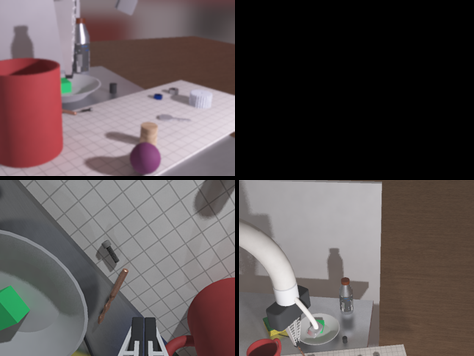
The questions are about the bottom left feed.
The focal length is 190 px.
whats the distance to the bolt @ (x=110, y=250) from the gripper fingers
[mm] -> 78mm
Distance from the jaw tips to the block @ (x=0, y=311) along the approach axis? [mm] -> 49mm
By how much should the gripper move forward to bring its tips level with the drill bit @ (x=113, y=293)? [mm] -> 66mm
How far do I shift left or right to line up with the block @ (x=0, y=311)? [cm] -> 13.2cm left
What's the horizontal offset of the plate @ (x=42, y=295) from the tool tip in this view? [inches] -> 4.1in left
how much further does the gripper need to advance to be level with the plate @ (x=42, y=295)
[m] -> 0.071m
